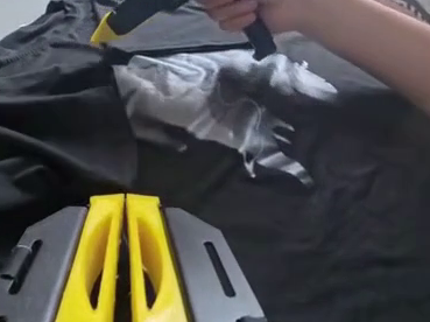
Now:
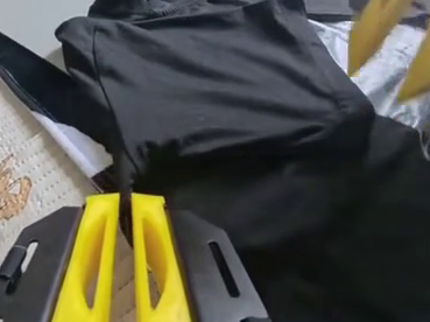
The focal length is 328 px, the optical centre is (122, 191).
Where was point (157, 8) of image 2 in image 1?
[2, 56]
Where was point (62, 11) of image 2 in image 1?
out of view
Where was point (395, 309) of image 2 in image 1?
hidden
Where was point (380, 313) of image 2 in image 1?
out of view
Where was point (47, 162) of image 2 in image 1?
out of view
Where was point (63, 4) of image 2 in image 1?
out of view
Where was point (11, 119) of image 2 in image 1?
out of view
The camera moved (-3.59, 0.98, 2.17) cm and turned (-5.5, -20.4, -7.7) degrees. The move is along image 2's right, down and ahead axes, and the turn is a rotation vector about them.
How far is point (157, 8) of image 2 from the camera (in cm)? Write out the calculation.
Same point in image 1: (2, 56)
Lens distortion: too large to triangulate
Depth by eye ≈ 41.7 cm
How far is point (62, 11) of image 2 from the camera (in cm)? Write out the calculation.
Same point in image 1: out of view, so can't triangulate
Depth by eye ≈ 55.6 cm
